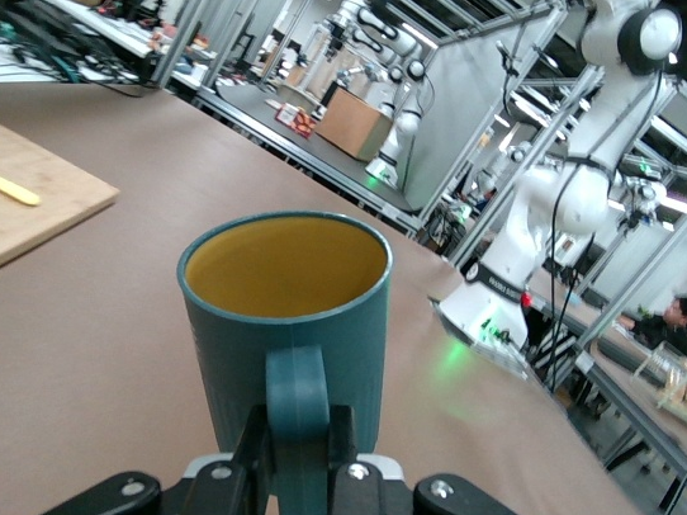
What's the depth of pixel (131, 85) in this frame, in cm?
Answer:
131.5
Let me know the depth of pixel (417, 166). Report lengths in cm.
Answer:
279.2
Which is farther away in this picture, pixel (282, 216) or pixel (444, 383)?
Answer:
pixel (444, 383)
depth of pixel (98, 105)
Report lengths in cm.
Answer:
98.5
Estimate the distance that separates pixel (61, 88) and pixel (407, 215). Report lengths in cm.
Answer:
158.1
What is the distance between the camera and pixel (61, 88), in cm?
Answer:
94.9
